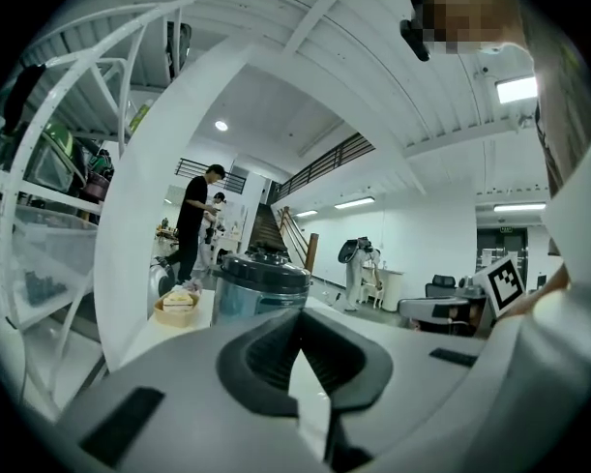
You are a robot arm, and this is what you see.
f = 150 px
Along the camera's viewing axis, the cooker @ (259, 285) is 0.3 m out.
Relative to the camera, point (283, 171) sits at a depth of 7.4 m.
The range from the camera to point (371, 132) is 1.5 m.
The range from the camera to point (267, 280) is 0.3 m.
Point (280, 113) has a depth from the camera of 4.4 m.
The range from the camera to point (366, 288) is 2.7 m.
From the viewpoint of this photo, point (321, 280) is 4.5 m away.
Measured point to point, the cooker @ (259, 285) and point (235, 112) are 6.7 m apart.
